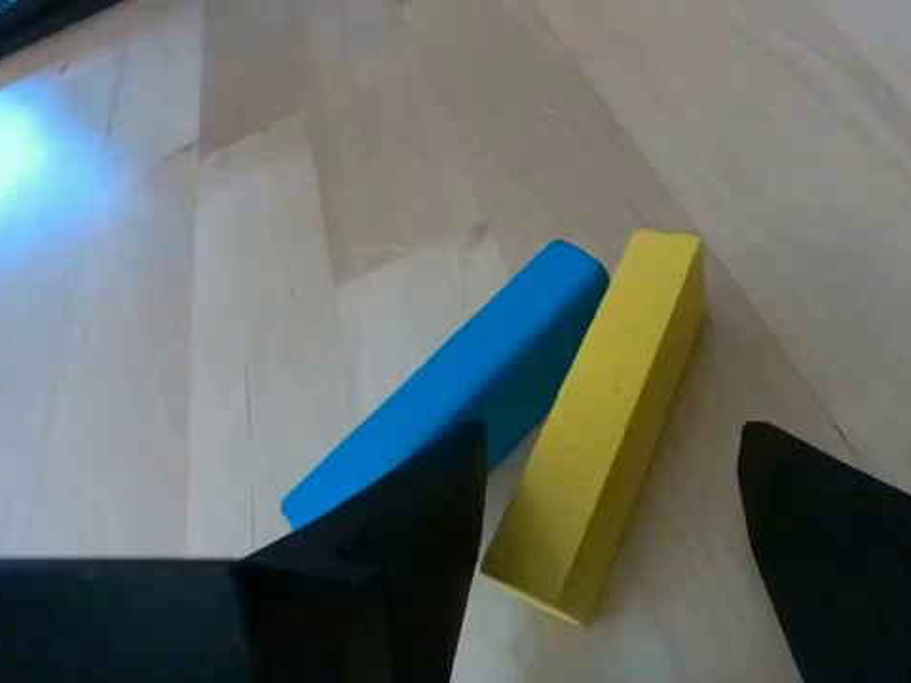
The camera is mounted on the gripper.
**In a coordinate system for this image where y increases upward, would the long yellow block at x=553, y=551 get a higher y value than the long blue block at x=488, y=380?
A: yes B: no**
B

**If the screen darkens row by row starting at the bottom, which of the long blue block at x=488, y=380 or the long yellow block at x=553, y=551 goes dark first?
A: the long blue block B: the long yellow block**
B

